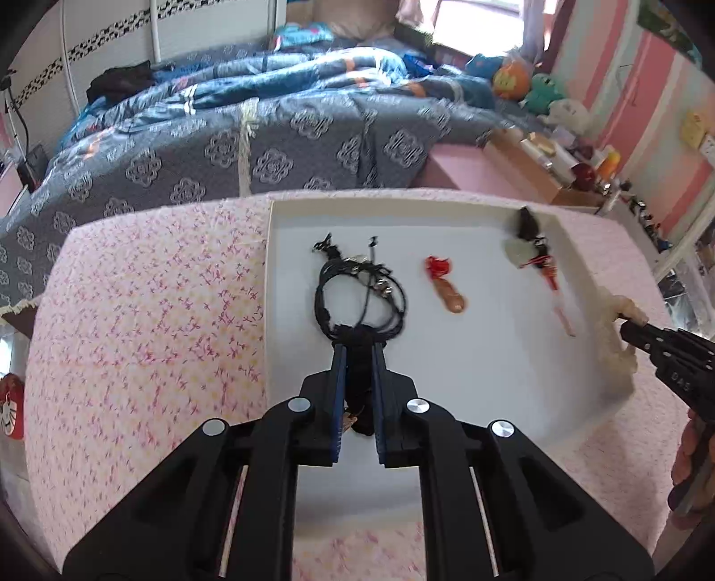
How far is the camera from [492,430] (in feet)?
0.203

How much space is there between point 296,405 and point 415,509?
13.7 cm

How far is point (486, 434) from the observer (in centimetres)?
6.3

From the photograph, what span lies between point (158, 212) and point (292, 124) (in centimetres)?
32.0

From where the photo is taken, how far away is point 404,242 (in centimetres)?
24.8

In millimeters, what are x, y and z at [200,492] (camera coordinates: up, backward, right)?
(-45, -40, -34)

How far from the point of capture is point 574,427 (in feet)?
0.552

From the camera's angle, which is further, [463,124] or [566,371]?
[463,124]

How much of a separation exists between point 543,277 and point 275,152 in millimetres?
493

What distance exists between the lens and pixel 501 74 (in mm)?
842

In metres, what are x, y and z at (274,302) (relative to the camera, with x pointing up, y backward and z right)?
(-0.013, -0.198, -0.061)

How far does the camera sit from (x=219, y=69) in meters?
0.822

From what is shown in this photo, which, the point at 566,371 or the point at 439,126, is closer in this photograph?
the point at 566,371

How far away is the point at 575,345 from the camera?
215 mm

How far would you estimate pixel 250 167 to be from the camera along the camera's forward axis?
482 mm

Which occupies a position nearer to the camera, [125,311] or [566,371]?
[125,311]

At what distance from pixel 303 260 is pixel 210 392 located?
12.6 centimetres

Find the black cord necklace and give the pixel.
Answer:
(358, 286)
